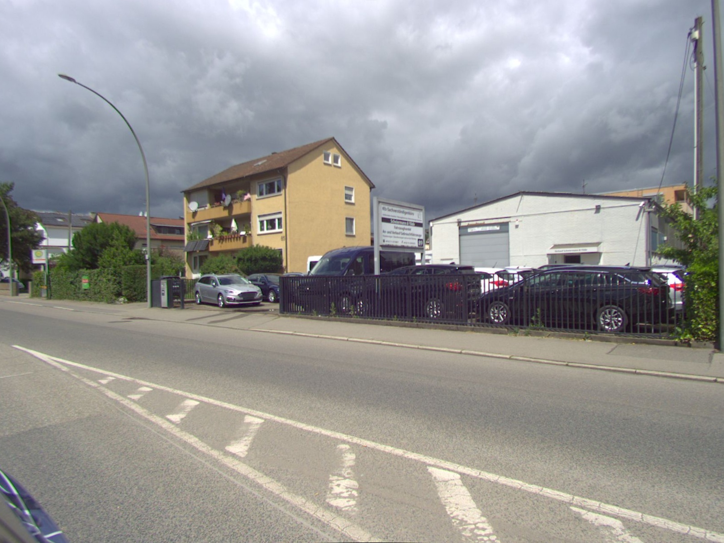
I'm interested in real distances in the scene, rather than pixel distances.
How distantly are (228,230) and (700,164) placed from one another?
36955 millimetres

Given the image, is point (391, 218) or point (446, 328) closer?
point (446, 328)

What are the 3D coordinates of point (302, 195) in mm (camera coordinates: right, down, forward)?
(-4585, -5706, 34806)

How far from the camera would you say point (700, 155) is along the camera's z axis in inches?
363

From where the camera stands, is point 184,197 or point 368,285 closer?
point 368,285

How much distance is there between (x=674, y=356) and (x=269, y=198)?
3115cm

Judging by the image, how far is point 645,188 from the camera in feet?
159

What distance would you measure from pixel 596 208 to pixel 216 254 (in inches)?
1217

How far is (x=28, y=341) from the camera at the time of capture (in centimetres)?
1109

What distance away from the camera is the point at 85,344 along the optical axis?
10.5 metres

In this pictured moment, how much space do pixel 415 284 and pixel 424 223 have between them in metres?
4.28

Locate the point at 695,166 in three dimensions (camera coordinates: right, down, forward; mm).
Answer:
(6960, -2131, 9232)

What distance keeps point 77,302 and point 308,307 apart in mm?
21147

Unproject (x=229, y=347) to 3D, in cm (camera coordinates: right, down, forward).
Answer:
(-284, 159, 976)

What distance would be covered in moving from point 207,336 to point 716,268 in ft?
37.3

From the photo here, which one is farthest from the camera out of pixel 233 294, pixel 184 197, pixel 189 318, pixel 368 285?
pixel 184 197

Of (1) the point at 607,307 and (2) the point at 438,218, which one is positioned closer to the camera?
(1) the point at 607,307

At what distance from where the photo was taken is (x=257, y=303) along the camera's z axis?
20472 millimetres

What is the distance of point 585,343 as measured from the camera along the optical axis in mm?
9008

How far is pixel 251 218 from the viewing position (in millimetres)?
36669

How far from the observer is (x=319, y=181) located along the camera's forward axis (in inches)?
1427

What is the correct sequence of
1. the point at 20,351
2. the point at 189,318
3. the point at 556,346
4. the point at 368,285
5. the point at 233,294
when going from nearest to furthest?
1. the point at 556,346
2. the point at 20,351
3. the point at 368,285
4. the point at 189,318
5. the point at 233,294

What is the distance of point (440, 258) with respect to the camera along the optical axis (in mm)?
35265
